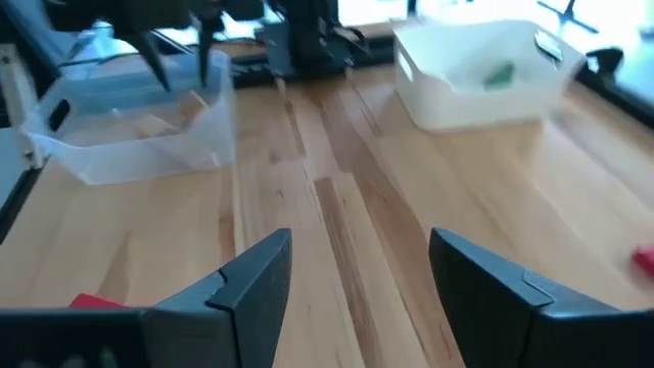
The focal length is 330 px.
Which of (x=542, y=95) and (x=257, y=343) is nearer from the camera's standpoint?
(x=257, y=343)

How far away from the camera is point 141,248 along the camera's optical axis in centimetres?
31.5

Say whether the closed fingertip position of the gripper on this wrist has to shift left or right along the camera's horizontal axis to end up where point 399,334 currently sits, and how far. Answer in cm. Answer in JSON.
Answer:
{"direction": "right", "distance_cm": 3.9}

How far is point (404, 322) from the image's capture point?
25.7 centimetres

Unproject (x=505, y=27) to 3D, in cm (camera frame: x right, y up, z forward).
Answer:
(24.0, 22.1, 46.2)

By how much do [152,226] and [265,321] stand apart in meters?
0.305

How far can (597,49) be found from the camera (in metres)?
0.469

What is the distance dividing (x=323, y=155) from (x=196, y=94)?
0.219 meters

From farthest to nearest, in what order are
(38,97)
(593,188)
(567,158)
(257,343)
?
(38,97), (567,158), (593,188), (257,343)

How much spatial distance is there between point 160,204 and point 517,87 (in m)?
0.417

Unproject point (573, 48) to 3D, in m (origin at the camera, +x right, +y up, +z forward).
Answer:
(0.282, 0.160, 0.386)

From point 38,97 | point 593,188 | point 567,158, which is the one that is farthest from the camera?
point 38,97

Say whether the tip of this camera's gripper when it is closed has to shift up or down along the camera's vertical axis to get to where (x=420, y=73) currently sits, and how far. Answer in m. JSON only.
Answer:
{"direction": "up", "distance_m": 0.140}

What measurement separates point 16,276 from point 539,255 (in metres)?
0.470

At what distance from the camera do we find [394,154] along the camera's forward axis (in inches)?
15.40

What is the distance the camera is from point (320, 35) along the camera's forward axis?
497mm

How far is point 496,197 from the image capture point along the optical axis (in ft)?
1.112

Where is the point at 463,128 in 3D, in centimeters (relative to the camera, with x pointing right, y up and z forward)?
(16.2, 7.1, 41.6)

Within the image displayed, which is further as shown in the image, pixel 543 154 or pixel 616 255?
pixel 543 154

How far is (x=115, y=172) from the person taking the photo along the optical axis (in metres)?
0.365

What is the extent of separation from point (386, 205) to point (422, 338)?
0.131m

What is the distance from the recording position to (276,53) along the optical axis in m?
0.532

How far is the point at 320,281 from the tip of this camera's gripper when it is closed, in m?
0.188

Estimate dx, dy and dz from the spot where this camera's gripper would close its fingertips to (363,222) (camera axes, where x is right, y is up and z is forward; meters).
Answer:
(0.018, -0.018, 0.217)

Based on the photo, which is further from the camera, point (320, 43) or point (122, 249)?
point (320, 43)

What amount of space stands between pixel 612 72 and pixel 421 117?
1.029 feet

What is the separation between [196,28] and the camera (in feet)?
1.068
